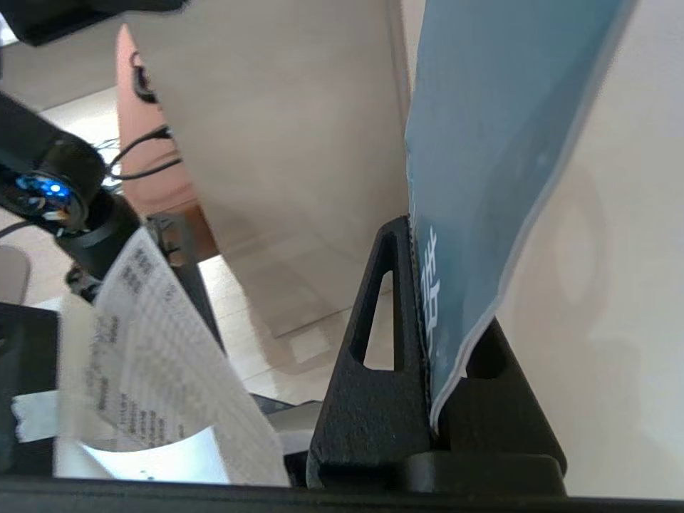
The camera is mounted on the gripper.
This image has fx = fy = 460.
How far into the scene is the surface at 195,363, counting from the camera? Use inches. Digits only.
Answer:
13.8
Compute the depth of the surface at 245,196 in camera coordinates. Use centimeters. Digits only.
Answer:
83.3
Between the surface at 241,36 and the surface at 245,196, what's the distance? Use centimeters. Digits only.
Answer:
27.0
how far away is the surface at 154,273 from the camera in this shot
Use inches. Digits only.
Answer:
12.4
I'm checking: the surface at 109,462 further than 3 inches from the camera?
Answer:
yes
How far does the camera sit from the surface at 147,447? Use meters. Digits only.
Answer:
0.246
